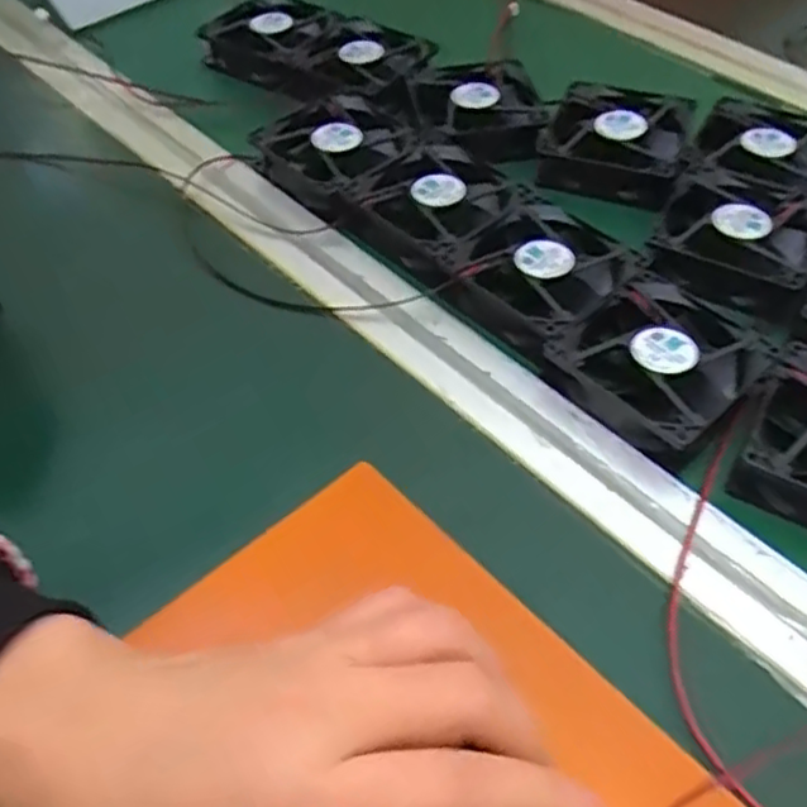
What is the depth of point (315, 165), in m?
0.49
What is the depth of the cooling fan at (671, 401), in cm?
39.0
